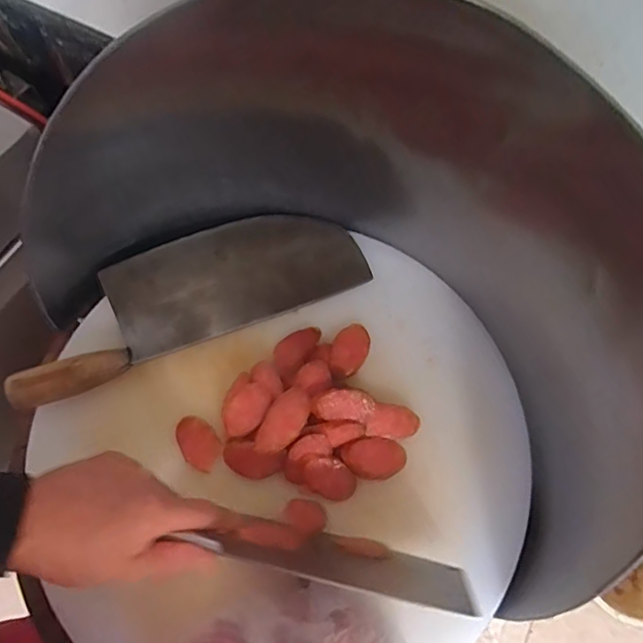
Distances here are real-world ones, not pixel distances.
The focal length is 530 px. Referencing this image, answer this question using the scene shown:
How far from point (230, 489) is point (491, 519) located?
222mm

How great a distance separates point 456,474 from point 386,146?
291 mm

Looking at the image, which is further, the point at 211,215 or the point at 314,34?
the point at 211,215

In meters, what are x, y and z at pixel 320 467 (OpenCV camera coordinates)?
(-0.001, 0.120, 0.433)

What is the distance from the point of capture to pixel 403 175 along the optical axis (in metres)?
0.470

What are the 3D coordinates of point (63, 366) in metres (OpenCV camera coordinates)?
(-0.218, 0.038, 0.443)

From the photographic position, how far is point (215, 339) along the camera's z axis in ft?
1.565

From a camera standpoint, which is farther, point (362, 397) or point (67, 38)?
point (67, 38)

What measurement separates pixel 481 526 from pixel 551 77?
349mm

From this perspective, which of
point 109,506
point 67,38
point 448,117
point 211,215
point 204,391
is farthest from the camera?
point 67,38

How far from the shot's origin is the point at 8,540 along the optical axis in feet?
1.032

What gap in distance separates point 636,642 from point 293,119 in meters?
1.374

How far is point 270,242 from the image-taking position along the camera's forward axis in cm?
51.4

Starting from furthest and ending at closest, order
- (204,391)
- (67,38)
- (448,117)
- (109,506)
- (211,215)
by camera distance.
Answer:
1. (67,38)
2. (211,215)
3. (204,391)
4. (448,117)
5. (109,506)

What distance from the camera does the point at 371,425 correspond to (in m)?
0.453

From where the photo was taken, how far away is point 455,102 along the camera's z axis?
1.319 feet

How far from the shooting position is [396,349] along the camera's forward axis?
0.498m

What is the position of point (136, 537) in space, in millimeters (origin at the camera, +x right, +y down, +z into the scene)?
(-119, 139, 338)

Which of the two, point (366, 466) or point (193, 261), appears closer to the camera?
point (366, 466)

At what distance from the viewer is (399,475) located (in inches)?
18.25

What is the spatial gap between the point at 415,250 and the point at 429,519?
25.0 centimetres

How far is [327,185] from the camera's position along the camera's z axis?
1.599 ft

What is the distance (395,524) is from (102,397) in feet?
0.898
